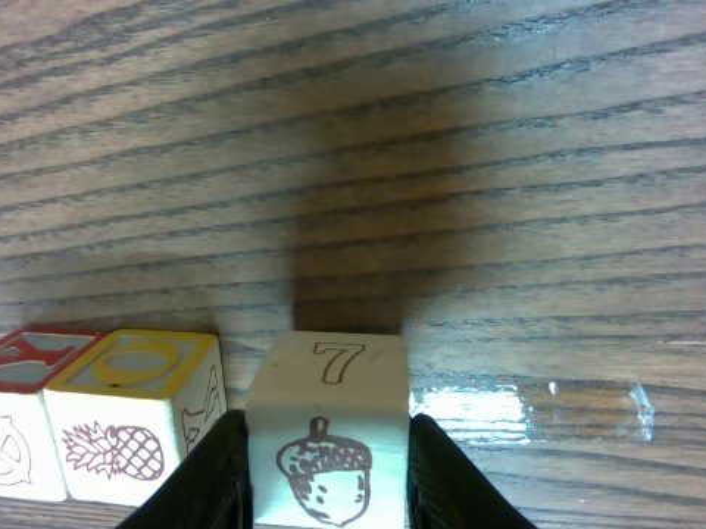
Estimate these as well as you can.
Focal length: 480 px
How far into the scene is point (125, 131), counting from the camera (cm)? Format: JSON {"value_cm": 11.0}
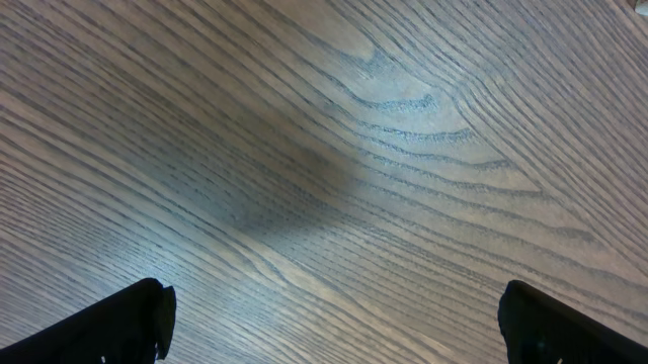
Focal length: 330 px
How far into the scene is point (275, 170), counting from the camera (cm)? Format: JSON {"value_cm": 17.9}
